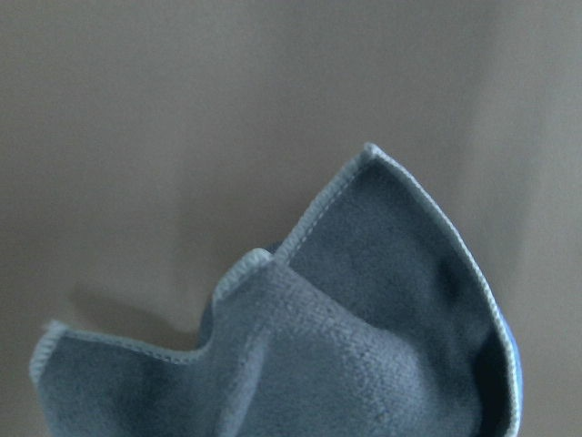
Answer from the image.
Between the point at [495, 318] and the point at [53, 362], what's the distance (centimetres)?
18.2
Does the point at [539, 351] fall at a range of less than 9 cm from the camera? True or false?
False.
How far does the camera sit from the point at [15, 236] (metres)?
0.176
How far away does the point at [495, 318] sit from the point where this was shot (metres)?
0.182
